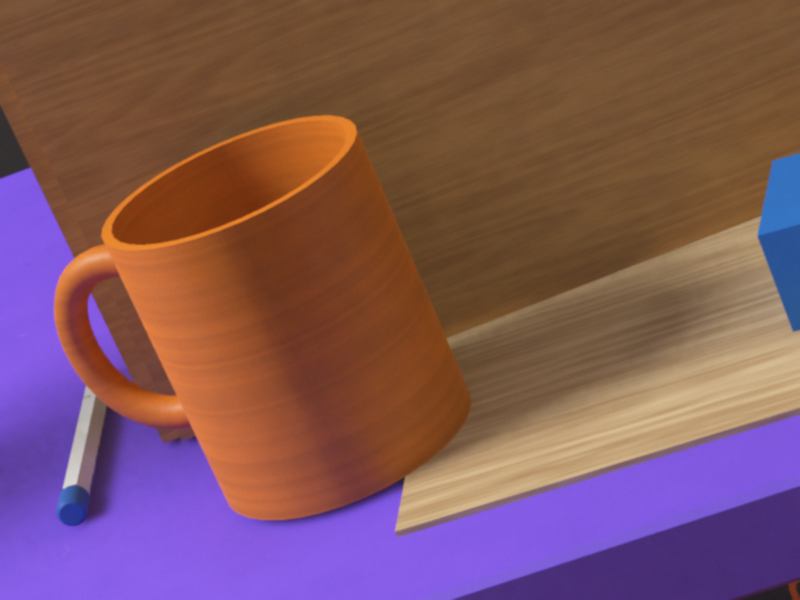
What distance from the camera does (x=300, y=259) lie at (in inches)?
27.27

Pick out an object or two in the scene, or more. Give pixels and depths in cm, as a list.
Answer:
- pencil [82,461]: 80.1 cm

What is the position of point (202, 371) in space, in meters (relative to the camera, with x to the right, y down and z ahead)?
(-0.053, 0.019, 0.709)

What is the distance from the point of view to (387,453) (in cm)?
71.4

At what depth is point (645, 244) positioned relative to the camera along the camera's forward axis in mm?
786

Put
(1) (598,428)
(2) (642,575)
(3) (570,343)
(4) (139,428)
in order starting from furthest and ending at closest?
(4) (139,428) > (3) (570,343) > (1) (598,428) > (2) (642,575)

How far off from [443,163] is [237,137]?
0.063 meters

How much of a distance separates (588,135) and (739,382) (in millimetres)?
113

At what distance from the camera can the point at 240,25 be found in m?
0.755

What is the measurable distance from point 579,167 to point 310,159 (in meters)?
0.083

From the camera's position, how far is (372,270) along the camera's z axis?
2.318 feet

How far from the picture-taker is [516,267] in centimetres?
78.7

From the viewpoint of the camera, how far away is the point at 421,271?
30.93 inches

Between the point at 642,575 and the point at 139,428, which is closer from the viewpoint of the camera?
the point at 642,575

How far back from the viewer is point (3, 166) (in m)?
1.371

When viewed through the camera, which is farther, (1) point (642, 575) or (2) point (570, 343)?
(2) point (570, 343)

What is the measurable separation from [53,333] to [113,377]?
18.3 cm

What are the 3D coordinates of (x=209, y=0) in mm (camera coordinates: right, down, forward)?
(-55, -86, 752)
